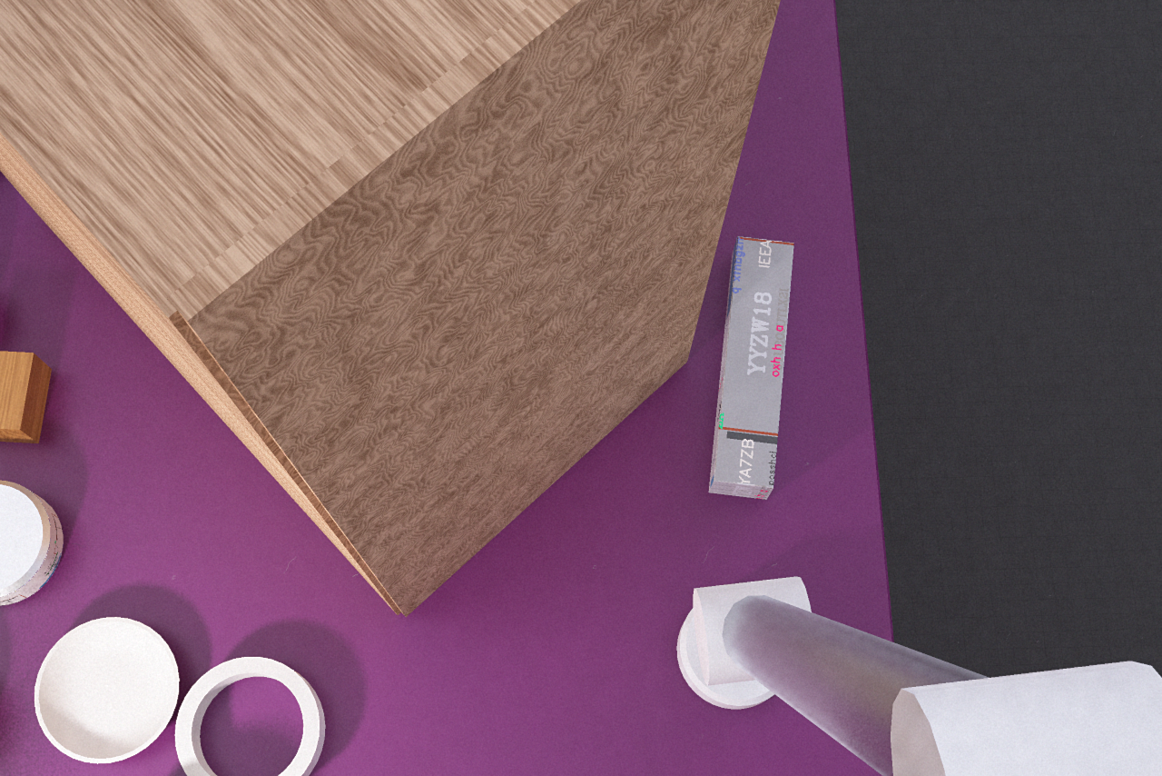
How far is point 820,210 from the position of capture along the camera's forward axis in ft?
3.648

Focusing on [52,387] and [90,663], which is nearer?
[90,663]

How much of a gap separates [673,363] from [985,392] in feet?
3.359

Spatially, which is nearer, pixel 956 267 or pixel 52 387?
pixel 52 387

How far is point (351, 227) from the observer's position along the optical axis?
46.3 centimetres

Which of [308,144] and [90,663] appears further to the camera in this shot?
[90,663]

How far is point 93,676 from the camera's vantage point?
0.996 metres

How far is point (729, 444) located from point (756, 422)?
26 mm

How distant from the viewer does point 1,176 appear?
111.3 cm

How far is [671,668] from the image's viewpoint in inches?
39.58

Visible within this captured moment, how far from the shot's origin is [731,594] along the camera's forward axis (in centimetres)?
88.9

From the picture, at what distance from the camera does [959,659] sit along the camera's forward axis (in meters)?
1.832

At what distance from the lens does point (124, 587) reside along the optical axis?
1.018 metres

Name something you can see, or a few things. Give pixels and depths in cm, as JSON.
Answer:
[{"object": "box", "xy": [752, 369], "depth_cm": 103.2}]

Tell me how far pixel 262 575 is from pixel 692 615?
309 millimetres

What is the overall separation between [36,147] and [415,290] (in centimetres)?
15.2

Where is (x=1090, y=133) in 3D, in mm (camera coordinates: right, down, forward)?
(738, -368, 2059)

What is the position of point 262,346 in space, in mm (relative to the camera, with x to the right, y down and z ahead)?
(-108, -14, 482)
